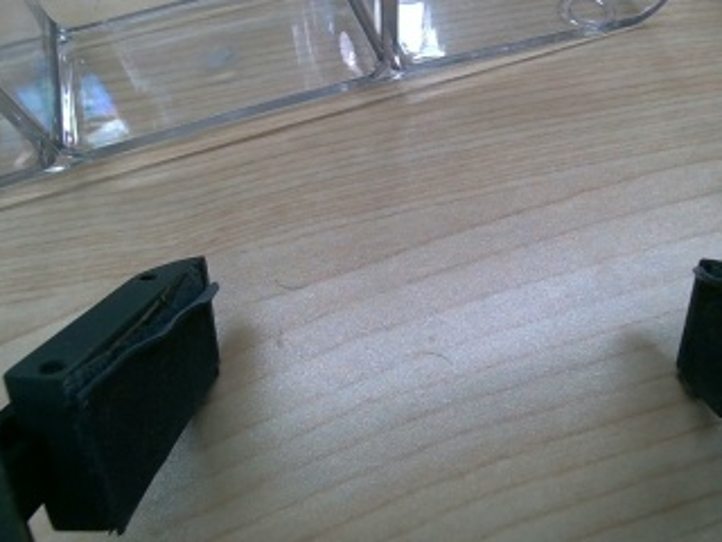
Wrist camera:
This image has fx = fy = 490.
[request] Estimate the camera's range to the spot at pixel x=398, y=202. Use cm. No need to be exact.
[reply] roughly 11 centimeters
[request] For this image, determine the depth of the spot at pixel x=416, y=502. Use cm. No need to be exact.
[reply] roughly 8 centimeters
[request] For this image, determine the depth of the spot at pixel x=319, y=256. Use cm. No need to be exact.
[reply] roughly 11 centimeters
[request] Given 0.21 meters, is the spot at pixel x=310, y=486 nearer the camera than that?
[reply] yes
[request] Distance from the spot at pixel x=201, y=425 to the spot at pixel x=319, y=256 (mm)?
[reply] roughly 40 millimeters
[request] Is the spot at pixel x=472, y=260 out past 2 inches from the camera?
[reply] yes
